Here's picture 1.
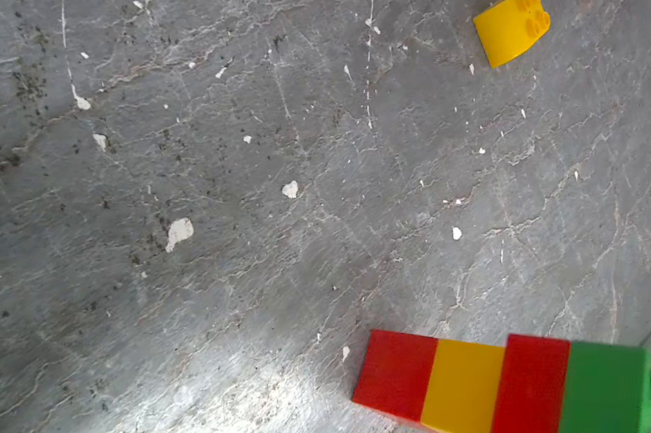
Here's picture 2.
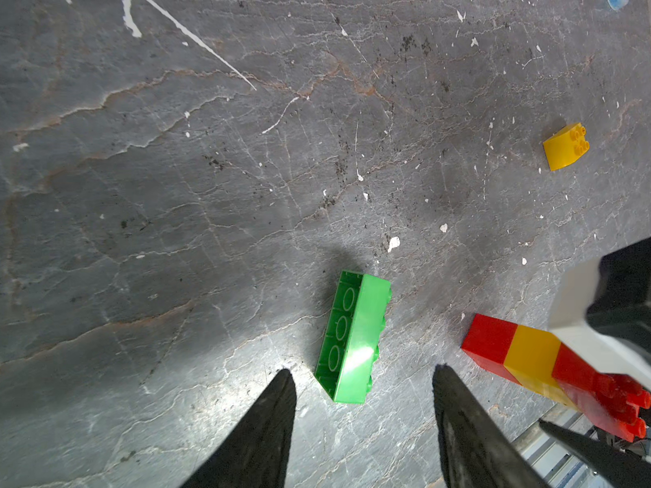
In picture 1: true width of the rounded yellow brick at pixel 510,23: 33 millimetres
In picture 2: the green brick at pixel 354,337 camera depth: 145 millimetres
